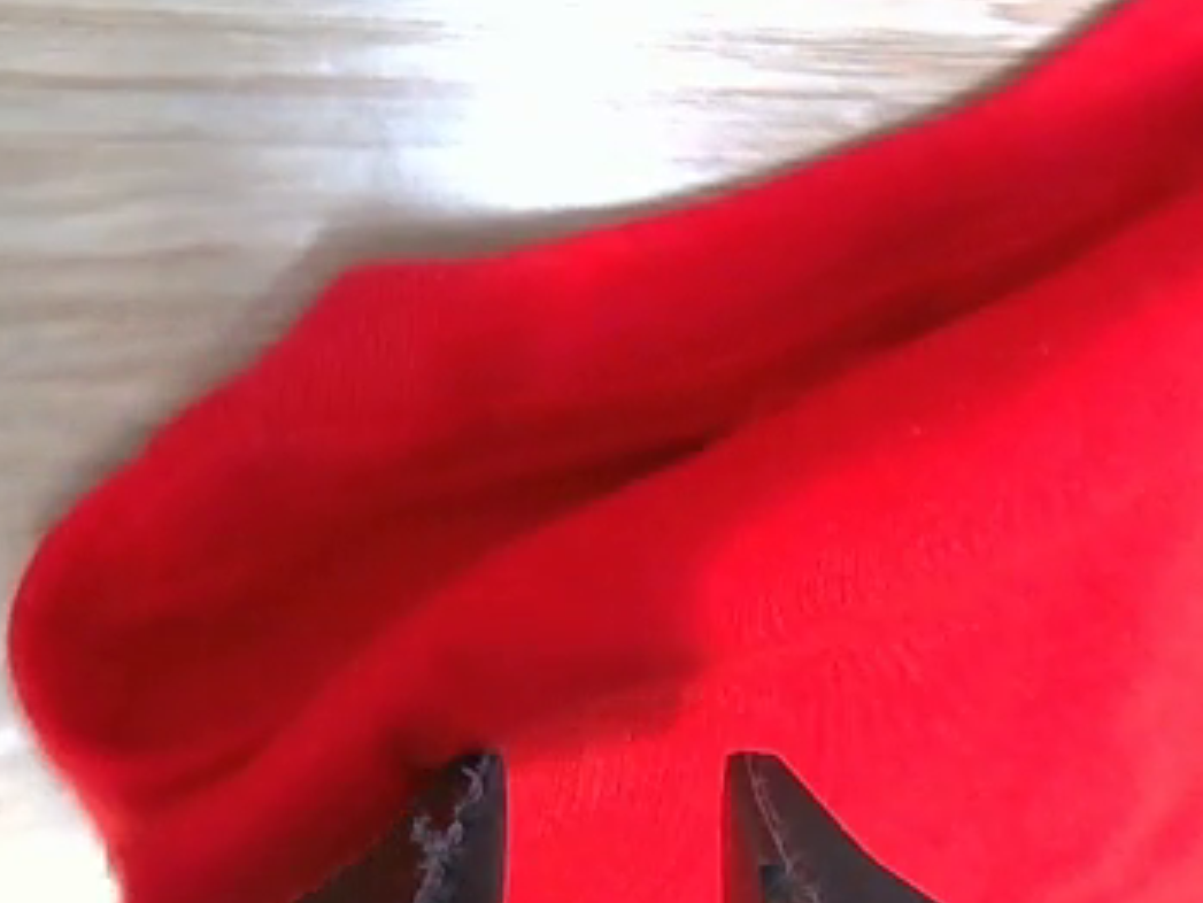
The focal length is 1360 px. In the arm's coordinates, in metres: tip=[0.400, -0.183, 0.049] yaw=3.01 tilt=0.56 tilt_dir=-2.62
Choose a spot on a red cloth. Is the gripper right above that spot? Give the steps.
Red cloth: at (1004, 467)
Spot straight below the gripper: (567, 694)
Offset right in the image ≈ 0.057 m
Offset up in the image ≈ 0.021 m
Image right, in the arm's axes = (cos(yaw), sin(yaw)) = (cos(3.01), sin(3.01)) = (-0.991, 0.131)
Image up, in the arm's axes = (-sin(yaw), cos(yaw)) = (-0.131, -0.991)
Move = offset right * image right + offset up * image up = 0.057 * (-0.991, 0.131) + 0.021 * (-0.131, -0.991) = (-0.059, -0.013) m
Goal = tip + move = (0.400, -0.183) + (-0.059, -0.013) = (0.341, -0.196) m
Distance to move = sqrt((-0.059)^2 + (-0.013)^2) = 0.060 m
Lined up (within 0.02 m)? 0.060 >= 0.02, so no
